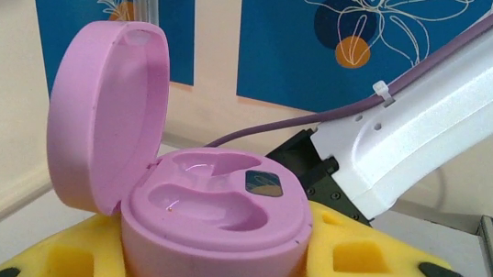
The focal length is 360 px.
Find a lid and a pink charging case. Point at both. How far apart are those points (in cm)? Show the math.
Lid: pixel (111, 86), depth: about 8.3 cm
Pink charging case: pixel (217, 219), depth: about 7.2 cm
Difference in the image plane: about 3.6 cm
Depth difference = 8.3 - 7.2 = 1.1 cm
Straight-line distance = sqrt(difference in the image plane^2 + depth difference^2) = sqrt(3.6^2 + 1.1^2) = 3.8 cm
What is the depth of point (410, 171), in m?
0.228
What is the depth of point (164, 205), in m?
0.074
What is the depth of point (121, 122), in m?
0.089
